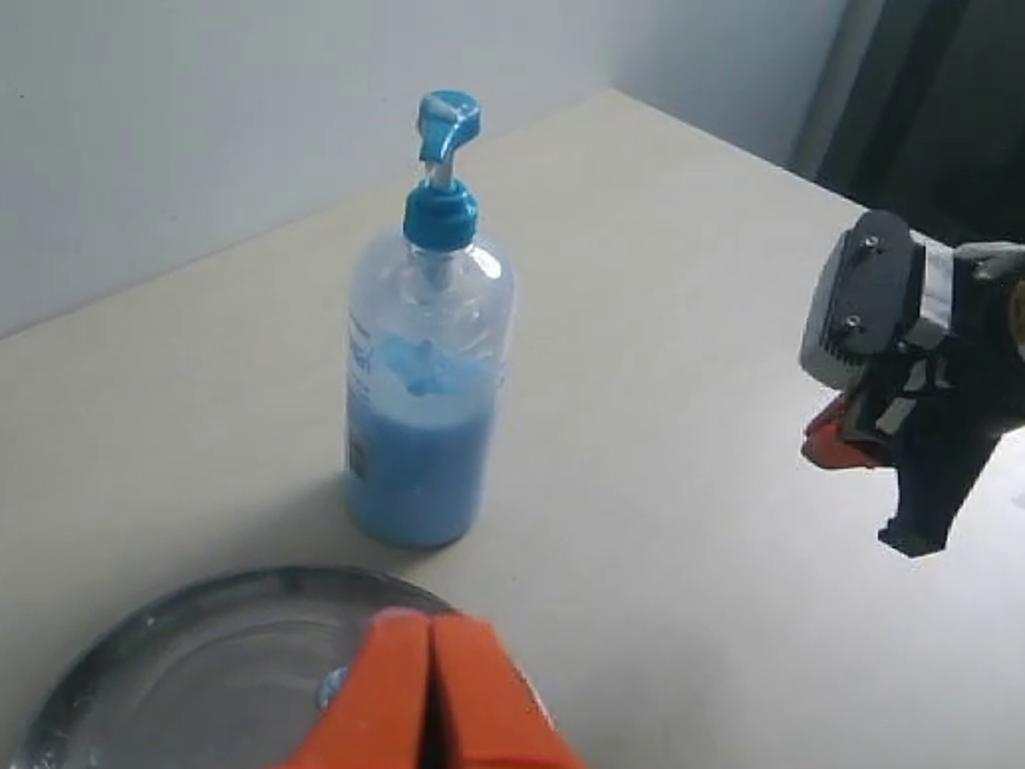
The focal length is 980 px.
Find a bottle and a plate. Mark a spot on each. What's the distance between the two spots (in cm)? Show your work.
Bottle: at (434, 287), depth: about 47.1 cm
Plate: at (195, 696), depth: about 50.1 cm
Difference across the image: about 23.8 cm
Depth difference = 50.1 - 47.1 = 3.0 cm
Distance = sqrt(difference across the image^2 + depth difference^2) = sqrt(23.8^2 + 3.0^2) = 24.0 cm
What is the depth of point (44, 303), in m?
0.706
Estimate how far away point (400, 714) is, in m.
0.091
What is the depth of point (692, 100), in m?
1.196
